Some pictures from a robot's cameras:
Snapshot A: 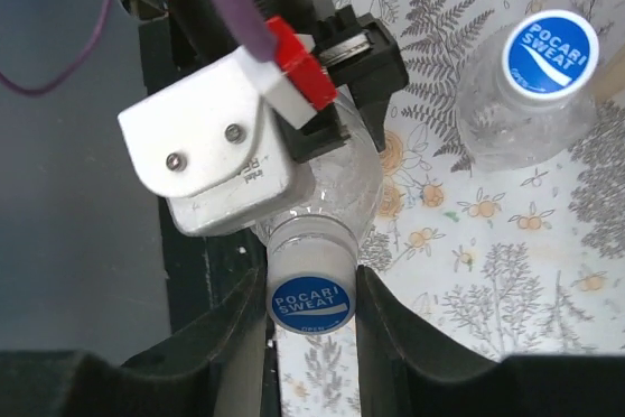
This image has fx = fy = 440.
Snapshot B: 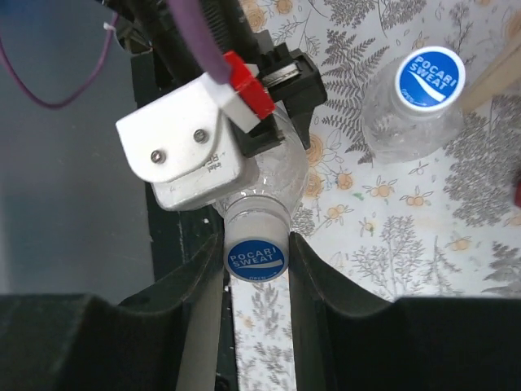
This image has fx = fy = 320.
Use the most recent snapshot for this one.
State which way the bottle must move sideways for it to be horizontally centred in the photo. left
